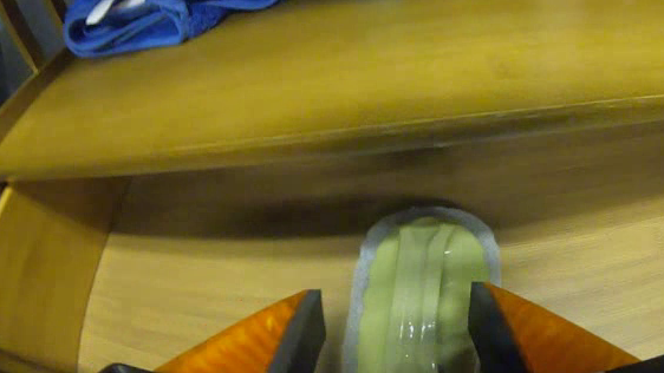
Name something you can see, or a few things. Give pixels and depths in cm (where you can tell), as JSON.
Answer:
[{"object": "wooden drawer", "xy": [638, 257], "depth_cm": 16.8}, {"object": "countertop", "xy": [448, 57], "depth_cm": 13.6}, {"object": "clear packet", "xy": [411, 316]}]

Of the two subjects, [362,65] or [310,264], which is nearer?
[362,65]

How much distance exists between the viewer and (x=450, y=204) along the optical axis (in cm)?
22.1

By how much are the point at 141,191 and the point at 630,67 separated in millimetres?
352

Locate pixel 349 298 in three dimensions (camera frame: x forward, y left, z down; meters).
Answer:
(0.205, -0.008, 0.070)

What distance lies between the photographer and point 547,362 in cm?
8.2

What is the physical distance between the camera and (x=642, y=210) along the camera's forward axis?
0.18 m

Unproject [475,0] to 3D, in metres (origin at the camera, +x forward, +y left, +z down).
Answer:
(0.166, -0.072, -0.109)

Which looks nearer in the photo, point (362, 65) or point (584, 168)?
point (362, 65)

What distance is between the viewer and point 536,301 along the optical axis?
176 millimetres

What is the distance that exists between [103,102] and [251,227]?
0.432ft

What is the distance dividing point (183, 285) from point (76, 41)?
0.21 metres

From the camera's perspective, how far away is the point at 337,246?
22.7 centimetres

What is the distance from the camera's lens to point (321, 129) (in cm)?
12.6

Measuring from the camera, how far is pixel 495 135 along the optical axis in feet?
0.38

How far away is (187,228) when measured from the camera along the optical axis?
0.893 feet

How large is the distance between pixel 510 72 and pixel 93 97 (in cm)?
23.0

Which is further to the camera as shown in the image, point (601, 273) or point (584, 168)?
point (584, 168)
